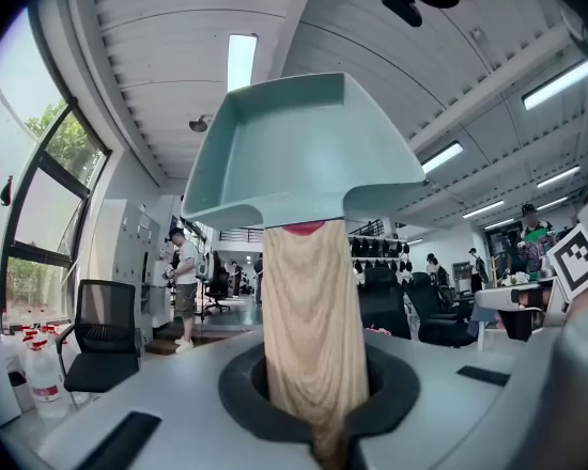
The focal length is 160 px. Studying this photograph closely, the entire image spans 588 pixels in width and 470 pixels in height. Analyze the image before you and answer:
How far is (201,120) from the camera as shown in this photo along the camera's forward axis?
1.359 metres

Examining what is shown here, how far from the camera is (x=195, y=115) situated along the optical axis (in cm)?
162.9

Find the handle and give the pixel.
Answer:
(311, 328)

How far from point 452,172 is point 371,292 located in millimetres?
3141

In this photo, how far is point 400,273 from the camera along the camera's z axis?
3021mm

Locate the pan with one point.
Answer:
(304,147)

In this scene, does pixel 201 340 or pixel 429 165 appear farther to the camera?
pixel 201 340

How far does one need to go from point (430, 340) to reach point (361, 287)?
92.6 centimetres

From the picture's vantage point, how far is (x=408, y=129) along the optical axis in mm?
1644

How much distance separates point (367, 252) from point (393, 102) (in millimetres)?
2476

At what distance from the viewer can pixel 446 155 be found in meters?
1.457

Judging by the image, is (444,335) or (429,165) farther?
(429,165)

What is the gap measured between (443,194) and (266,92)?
4.449 metres

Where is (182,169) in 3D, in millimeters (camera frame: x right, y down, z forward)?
(-2102, -1228, 2648)

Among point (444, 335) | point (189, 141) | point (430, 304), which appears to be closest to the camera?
point (444, 335)

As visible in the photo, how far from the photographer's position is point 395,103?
134.4cm

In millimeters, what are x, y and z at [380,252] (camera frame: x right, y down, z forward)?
(1744, 356, 2993)

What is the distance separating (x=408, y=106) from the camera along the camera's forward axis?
1.326 meters

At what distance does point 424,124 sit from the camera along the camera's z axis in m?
1.487
